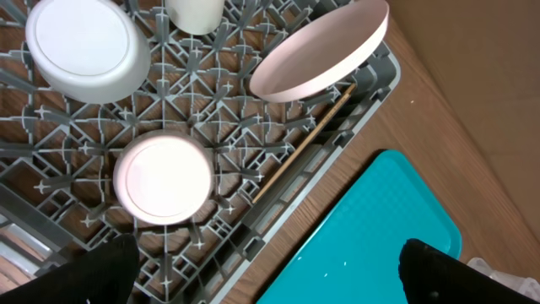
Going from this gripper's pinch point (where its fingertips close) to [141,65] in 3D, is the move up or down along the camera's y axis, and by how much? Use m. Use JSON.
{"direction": "up", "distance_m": 0.133}

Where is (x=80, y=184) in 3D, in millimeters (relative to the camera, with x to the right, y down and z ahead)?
(-241, 40, 344)

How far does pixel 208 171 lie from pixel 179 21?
19.7cm

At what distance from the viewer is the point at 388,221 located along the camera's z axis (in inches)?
20.81

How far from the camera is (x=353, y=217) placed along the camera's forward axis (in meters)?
0.501

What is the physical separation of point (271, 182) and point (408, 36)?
16.45 inches

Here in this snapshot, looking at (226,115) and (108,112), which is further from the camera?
(226,115)

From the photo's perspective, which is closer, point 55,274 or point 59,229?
point 55,274

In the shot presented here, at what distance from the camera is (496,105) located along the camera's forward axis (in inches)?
20.35

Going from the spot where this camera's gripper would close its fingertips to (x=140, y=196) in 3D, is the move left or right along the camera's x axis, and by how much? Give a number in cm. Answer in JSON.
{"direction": "left", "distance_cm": 13.6}

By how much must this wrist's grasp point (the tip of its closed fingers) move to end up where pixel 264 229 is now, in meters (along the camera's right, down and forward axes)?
(-0.007, 0.063, 0.253)

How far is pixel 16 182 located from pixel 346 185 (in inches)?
18.70

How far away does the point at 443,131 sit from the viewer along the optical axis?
588 mm

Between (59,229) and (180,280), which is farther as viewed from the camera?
(180,280)

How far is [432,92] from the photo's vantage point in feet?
1.893

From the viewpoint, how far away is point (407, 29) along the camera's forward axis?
543 millimetres

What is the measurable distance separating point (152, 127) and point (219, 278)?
0.706ft

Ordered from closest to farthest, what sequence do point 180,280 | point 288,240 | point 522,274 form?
point 180,280 → point 288,240 → point 522,274

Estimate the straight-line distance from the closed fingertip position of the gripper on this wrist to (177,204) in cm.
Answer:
23.2

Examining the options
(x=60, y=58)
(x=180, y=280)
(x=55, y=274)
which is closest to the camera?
(x=55, y=274)

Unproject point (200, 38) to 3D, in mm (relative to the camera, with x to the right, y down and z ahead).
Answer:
(-101, -164, 391)

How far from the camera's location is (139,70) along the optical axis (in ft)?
1.021

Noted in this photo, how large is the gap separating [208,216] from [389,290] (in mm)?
387

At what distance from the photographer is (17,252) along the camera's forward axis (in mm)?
252

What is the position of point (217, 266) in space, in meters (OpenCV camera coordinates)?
(-0.071, 0.150, 0.362)

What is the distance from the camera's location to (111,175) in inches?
13.92

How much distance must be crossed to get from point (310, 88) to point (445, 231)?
1.668 ft
